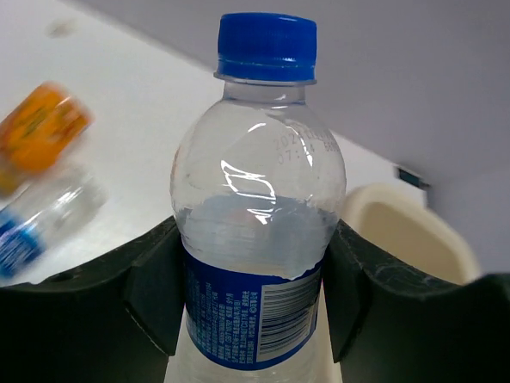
Which direction, left or right, aligns the end effector with the orange bottle at (39, 128)? left
The orange bottle at (39, 128): still ahead of the fingertips after they advance 20cm in the direction they face? No.
